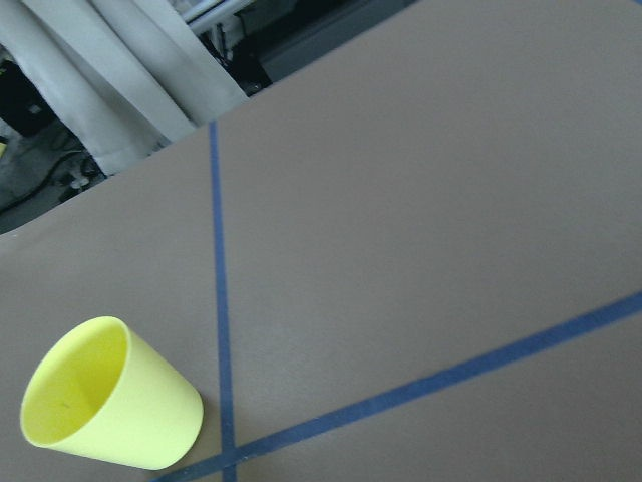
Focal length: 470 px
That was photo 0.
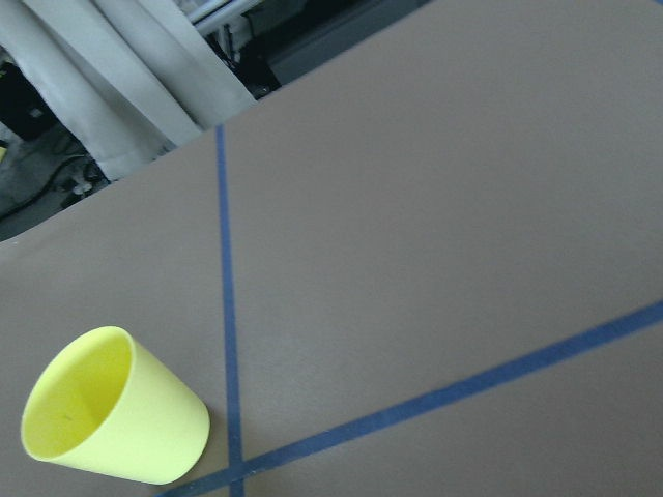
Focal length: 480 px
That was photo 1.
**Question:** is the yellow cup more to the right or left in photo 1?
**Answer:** left

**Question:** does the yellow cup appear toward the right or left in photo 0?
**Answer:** left

